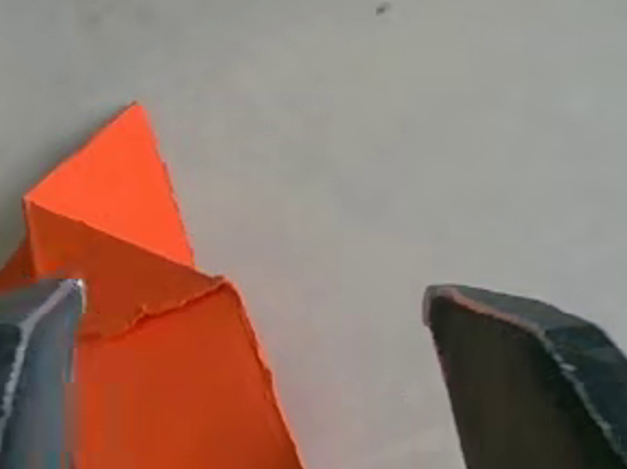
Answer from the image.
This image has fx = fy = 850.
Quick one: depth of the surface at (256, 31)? 23.3 centimetres
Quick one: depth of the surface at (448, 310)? 10.1 centimetres
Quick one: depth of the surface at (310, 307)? 18.5 centimetres
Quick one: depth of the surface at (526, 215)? 20.4 centimetres
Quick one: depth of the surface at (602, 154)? 21.6 centimetres
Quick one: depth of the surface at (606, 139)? 21.9 centimetres
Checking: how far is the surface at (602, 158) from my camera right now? 21.5 centimetres
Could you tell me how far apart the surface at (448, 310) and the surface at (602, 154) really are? 13.0 centimetres
